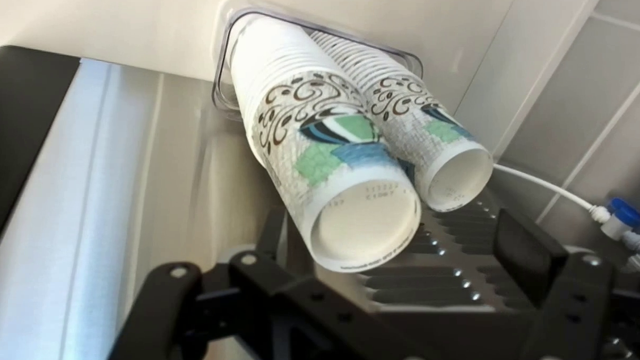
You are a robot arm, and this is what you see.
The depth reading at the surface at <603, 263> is 115 mm.
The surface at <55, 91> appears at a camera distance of 334 mm.
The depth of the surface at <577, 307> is 89 mm.
